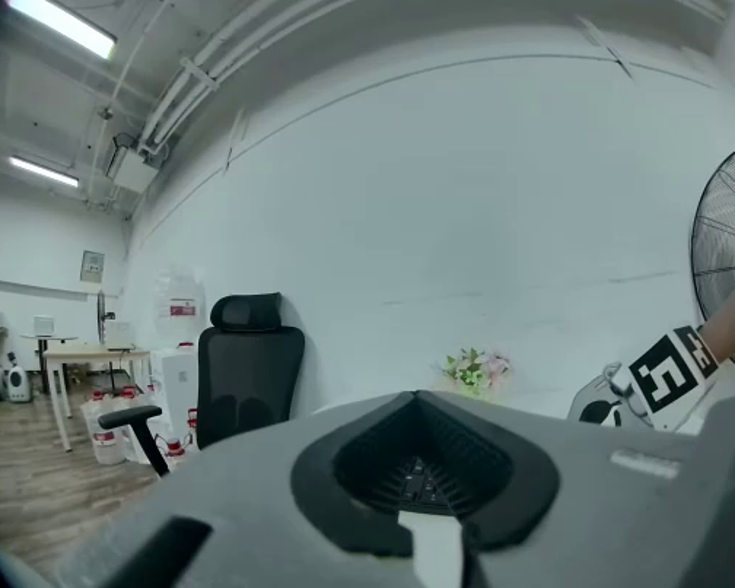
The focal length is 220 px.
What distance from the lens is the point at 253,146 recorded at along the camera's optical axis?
4.120 feet

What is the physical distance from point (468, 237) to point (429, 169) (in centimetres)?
29.7

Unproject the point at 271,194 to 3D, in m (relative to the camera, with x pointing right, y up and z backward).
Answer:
(-0.509, 0.507, -1.068)

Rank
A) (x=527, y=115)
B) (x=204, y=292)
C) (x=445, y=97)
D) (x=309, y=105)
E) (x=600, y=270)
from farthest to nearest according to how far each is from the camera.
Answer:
(x=204, y=292)
(x=309, y=105)
(x=445, y=97)
(x=527, y=115)
(x=600, y=270)

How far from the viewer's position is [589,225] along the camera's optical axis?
447 mm

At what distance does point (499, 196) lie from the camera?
58.5 cm

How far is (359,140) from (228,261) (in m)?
0.96

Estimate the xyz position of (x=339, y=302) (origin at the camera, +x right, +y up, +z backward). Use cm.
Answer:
(-10.5, -3.2, -81.5)

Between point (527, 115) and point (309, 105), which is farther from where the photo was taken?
point (309, 105)

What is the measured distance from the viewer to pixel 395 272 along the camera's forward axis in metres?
0.72

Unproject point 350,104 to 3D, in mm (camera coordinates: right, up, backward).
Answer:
(-120, 955, -911)

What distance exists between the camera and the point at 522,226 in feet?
1.80

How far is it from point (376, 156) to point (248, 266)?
814mm

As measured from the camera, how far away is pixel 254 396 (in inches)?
30.65

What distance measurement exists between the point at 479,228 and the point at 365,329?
50.3cm

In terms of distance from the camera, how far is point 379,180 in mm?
785

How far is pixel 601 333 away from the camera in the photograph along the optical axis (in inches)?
16.40

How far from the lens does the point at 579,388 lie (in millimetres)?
432

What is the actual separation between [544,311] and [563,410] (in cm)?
31.2

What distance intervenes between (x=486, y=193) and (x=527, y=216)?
15.3cm

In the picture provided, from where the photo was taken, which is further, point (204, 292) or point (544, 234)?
point (204, 292)

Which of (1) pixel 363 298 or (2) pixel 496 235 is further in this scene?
(1) pixel 363 298

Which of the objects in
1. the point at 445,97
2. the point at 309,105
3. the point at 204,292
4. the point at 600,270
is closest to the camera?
the point at 600,270
